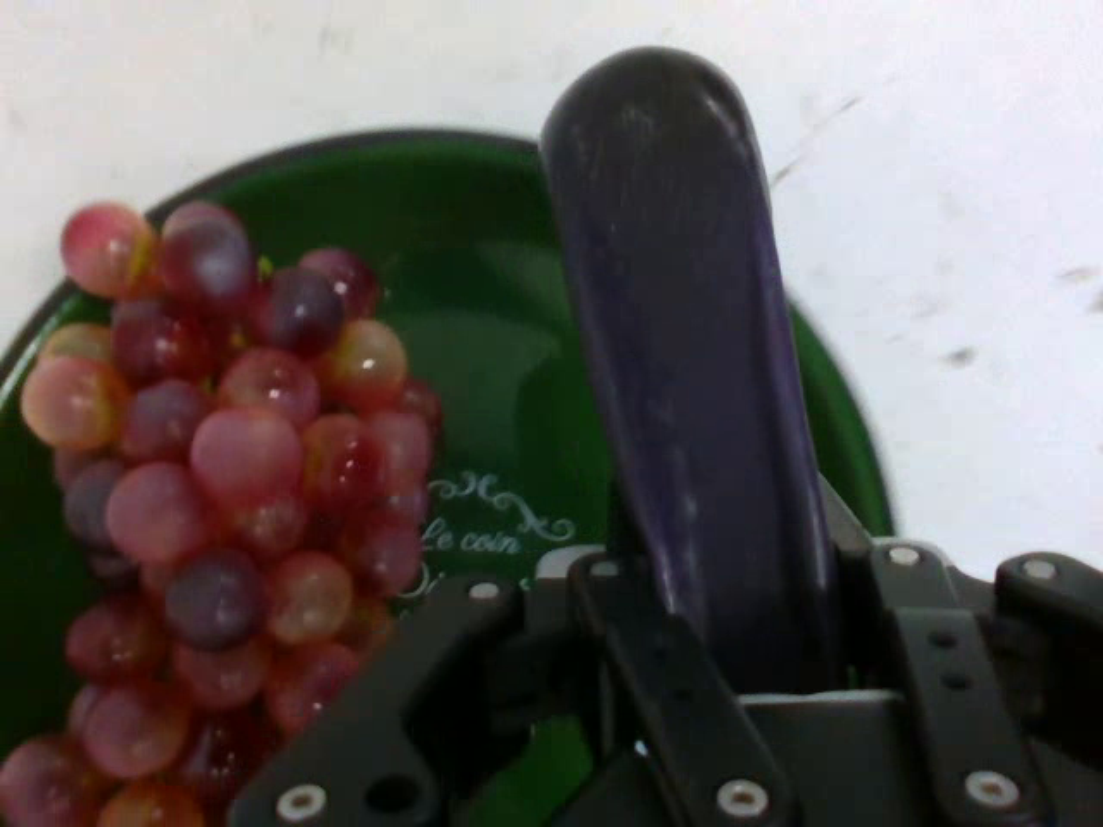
<question>Determine the distance from the round reddish fruit at [74, 397] to the green plate at [445, 207].
(1) 10 centimeters (2) 15 centimeters (3) 24 centimeters (4) 39 centimeters</question>
<answer>1</answer>
<question>Range to the green plate?
(1) 13 centimeters (2) 26 centimeters</question>
<answer>2</answer>
<question>In the real world, how wide is the round reddish fruit at [74, 397]?
(1) 1 centimeter (2) 2 centimeters</question>
<answer>2</answer>
